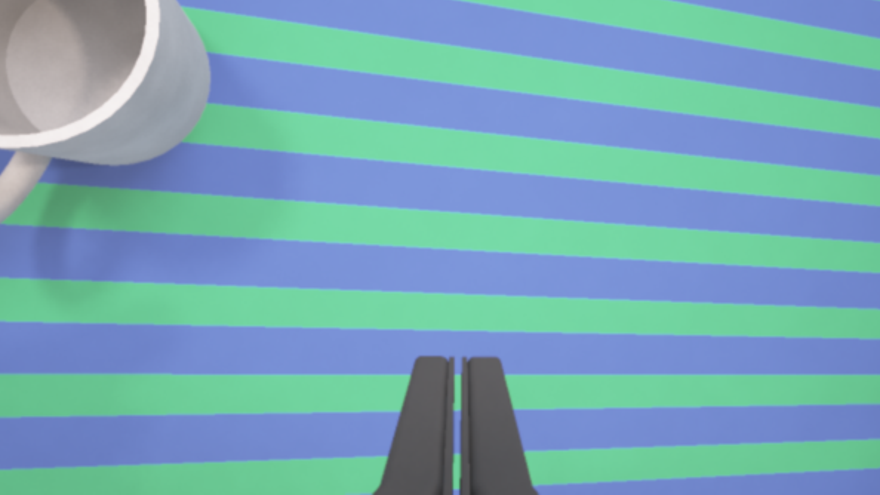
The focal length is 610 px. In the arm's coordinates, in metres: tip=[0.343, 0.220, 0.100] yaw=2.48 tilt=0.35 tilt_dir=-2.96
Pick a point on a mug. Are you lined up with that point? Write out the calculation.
Mug: at (85, 61)
Where the gripper would land: (363, 275)
Gap right in the picture ≈ -0.104 m
Gap up in the picture ≈ 0.084 m
Picture right, in the arm's axes = (cos(yaw), sin(yaw)) = (cos(2.48), sin(2.48)) = (-0.789, 0.614)
Picture up, in the arm's axes = (-sin(yaw), cos(yaw)) = (-0.614, -0.789)
Move = gap right · picture right + gap up · picture up = -0.104 · (-0.789, 0.614) + 0.084 · (-0.614, -0.789) = (0.030, -0.130) m
Goal = tip + move = (0.343, 0.220) + (0.030, -0.130) = (0.373, 0.090) m
Distance to move = √(0.030² + (-0.130)²) = 0.133 m
Lined up (within 0.02 m)? 0.133 ≥ 0.02, so no
